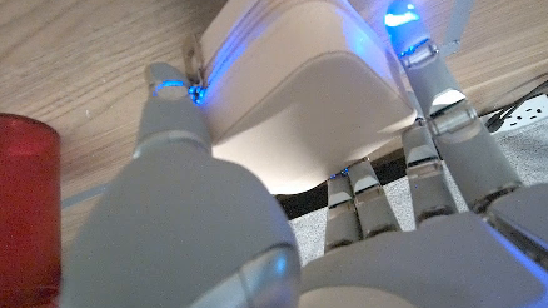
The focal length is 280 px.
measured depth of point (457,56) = 0.273 metres
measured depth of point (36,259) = 0.204 metres
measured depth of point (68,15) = 0.178 metres
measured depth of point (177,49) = 0.208 metres
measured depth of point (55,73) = 0.210 metres
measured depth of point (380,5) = 0.203 metres
